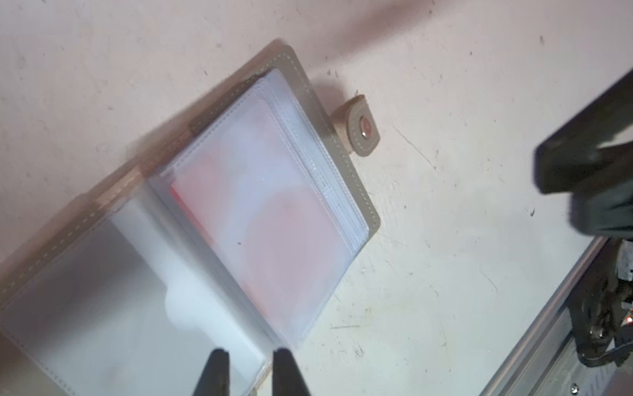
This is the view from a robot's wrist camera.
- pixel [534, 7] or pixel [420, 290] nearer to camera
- Pixel [534, 7] and pixel [420, 290] differ in depth, and the closer of them is pixel [420, 290].
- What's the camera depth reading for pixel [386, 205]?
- The camera is separated from pixel [386, 205] by 21.5 cm.
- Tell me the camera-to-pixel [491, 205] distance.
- Pixel [491, 205] appears at a camera distance of 28.1 cm.
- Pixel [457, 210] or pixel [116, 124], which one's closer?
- In the depth comparison of pixel [116, 124] and pixel [457, 210], the closer one is pixel [116, 124].
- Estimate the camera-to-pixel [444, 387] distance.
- The camera is separated from pixel [444, 387] by 26.6 cm.
